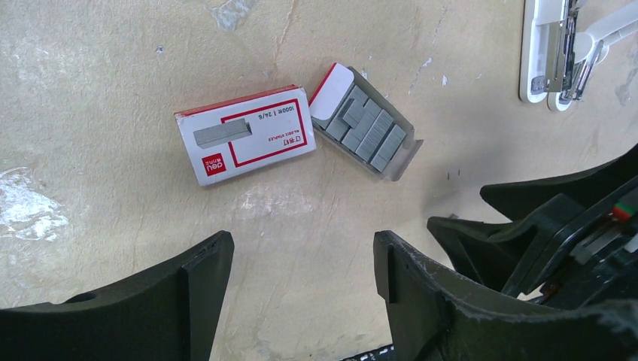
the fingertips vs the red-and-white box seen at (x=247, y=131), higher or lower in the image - Lower
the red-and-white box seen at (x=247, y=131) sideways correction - Left: 3.3 centimetres
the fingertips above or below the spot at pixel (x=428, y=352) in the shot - Above
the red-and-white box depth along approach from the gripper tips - 5.3 centimetres
